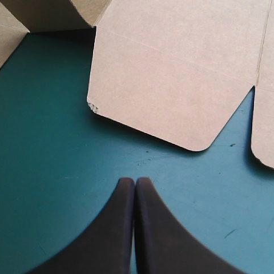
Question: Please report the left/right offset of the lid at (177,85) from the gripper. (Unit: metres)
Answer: 0.047 m to the right.

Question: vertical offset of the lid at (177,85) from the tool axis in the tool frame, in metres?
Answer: 0.006 m up.

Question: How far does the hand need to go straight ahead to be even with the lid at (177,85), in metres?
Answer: Around 0.189 m.

